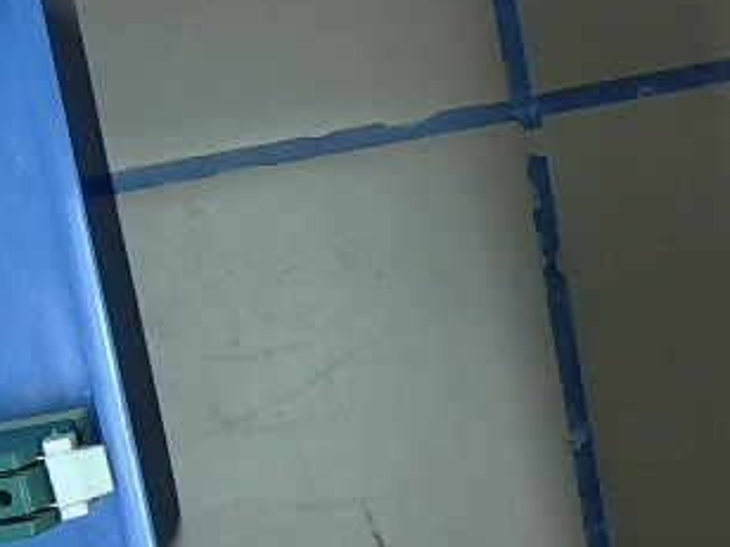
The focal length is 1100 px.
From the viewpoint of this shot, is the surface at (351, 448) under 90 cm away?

yes

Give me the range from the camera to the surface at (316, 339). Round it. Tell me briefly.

The estimated depth of the surface at (316, 339) from the camera is 52 cm.

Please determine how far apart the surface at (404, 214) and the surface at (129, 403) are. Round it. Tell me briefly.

The 3D distance between the surface at (404, 214) and the surface at (129, 403) comes to 16 cm.

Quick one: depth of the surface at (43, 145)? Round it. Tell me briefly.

The estimated depth of the surface at (43, 145) from the camera is 47 cm.

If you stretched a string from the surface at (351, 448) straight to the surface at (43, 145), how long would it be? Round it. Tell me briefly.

The real-world distance between the surface at (351, 448) and the surface at (43, 145) is approximately 20 cm.

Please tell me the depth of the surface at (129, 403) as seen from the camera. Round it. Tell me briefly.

The surface at (129, 403) has a depth from the camera of 53 cm.

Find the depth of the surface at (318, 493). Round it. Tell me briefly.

The distance from the camera to the surface at (318, 493) is 53 cm.

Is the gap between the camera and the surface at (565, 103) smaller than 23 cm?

no

